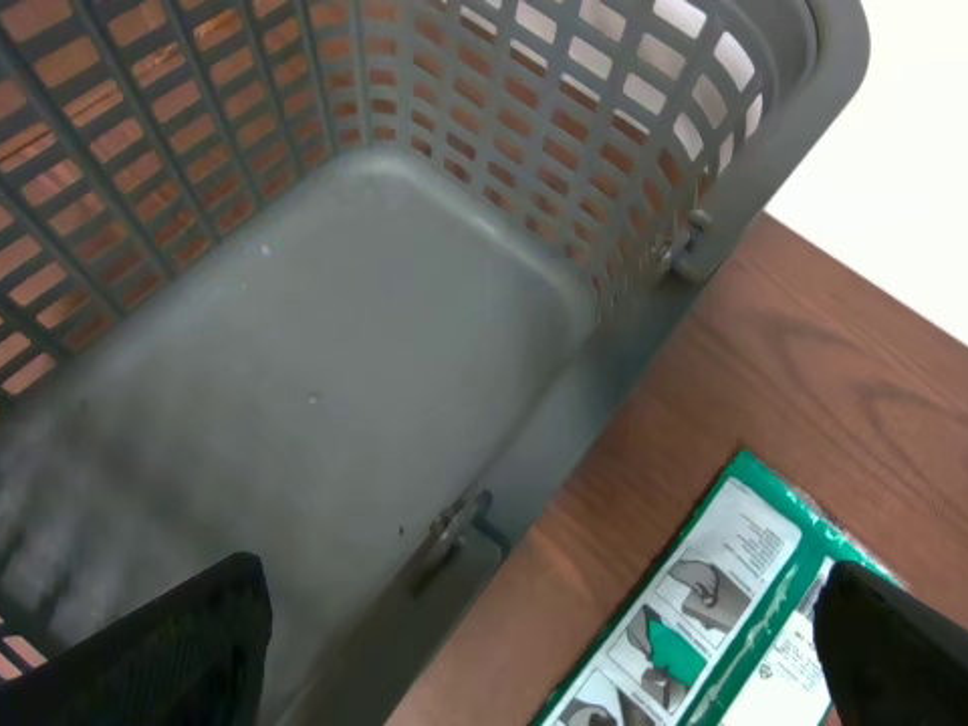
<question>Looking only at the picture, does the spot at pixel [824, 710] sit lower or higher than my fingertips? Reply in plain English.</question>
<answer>In the picture, the spot at pixel [824, 710] appears lower than the fingertips.</answer>
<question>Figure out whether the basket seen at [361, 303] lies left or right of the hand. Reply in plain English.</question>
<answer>Left.</answer>
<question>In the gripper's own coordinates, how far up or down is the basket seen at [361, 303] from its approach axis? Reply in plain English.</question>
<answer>Shift 9 cm down.</answer>
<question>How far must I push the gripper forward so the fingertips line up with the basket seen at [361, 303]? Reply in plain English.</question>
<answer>Roughly 36 cm ahead of the tips.</answer>
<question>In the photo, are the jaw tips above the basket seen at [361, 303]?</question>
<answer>No.</answer>
